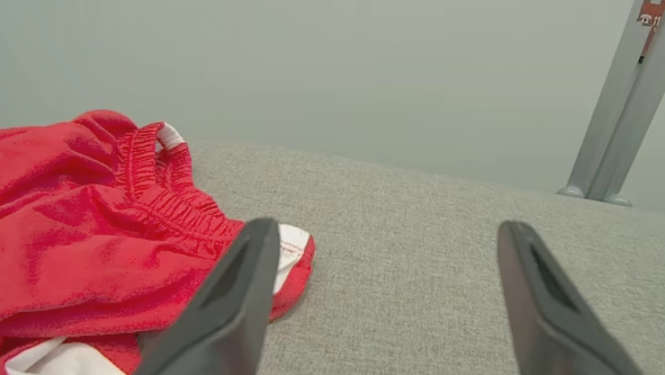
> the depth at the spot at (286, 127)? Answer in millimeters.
about 760 mm
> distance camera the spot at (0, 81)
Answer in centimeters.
about 79.7 cm
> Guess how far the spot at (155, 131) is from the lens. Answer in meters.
about 0.378 m
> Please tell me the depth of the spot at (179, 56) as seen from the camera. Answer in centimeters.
about 73.8 cm
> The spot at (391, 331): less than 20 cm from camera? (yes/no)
no
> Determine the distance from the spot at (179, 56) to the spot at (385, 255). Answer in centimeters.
about 51.9 cm
